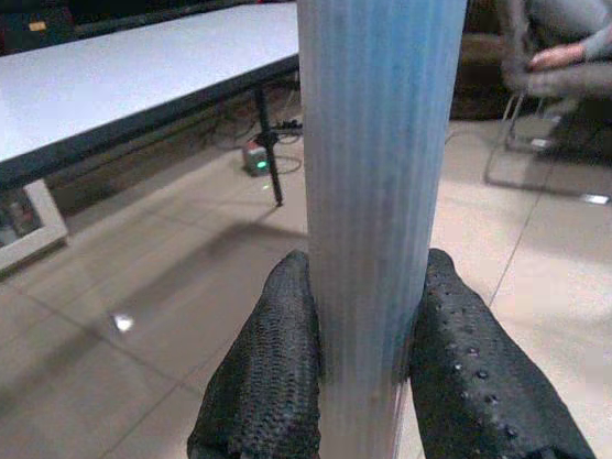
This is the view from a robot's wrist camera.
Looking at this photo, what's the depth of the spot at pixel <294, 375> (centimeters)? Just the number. 6.2
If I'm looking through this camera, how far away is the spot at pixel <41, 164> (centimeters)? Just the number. 47.8
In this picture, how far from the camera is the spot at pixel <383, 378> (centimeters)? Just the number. 8.1
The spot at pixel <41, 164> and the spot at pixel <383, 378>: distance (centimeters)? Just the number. 50.0
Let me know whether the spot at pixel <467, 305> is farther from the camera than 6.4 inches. No.
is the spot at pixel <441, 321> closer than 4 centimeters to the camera No.
